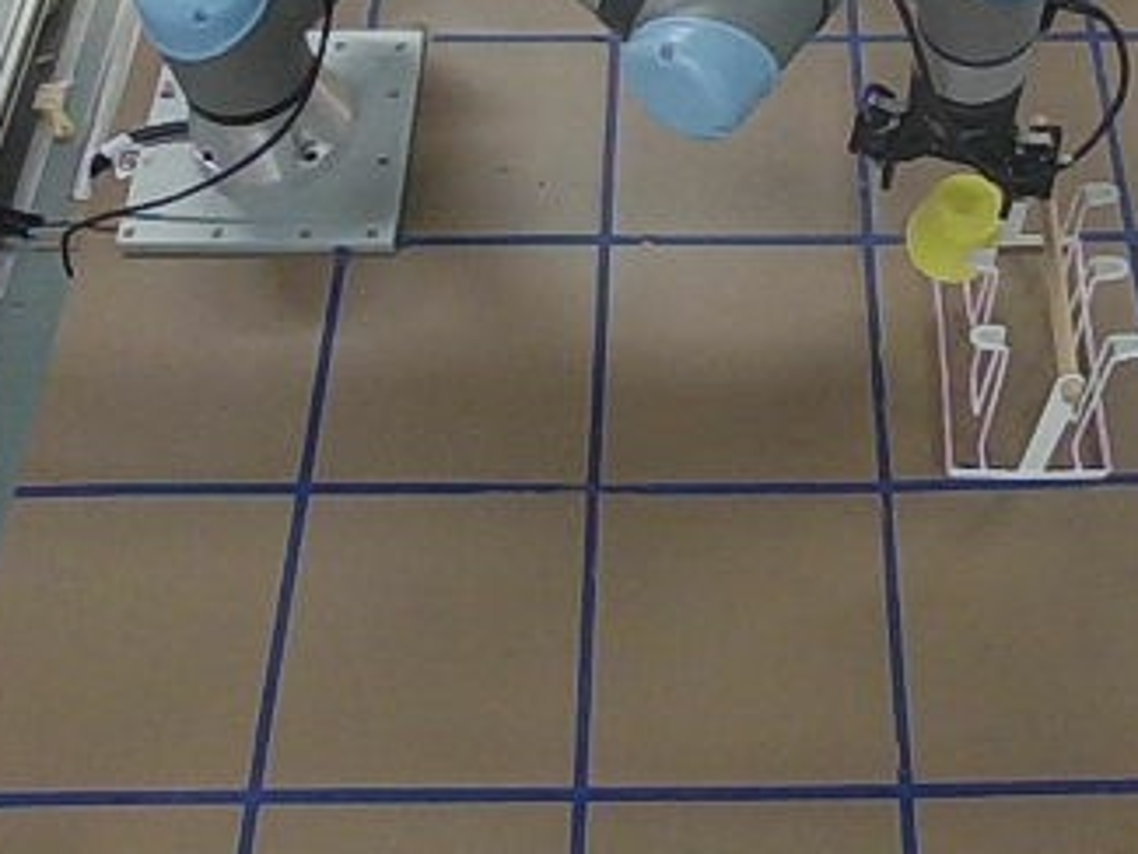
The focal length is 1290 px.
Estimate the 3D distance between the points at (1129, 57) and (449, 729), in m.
0.886
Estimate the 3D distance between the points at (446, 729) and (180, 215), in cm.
53.7
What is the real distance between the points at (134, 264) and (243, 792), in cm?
48.7
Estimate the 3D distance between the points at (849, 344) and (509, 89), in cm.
42.9
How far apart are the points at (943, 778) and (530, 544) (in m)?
0.364
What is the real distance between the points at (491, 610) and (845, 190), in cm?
49.6
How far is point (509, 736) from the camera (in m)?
0.966
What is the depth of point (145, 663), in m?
0.995
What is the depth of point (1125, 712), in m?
0.972
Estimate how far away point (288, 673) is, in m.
0.988
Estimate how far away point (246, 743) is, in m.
0.964
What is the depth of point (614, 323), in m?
1.140
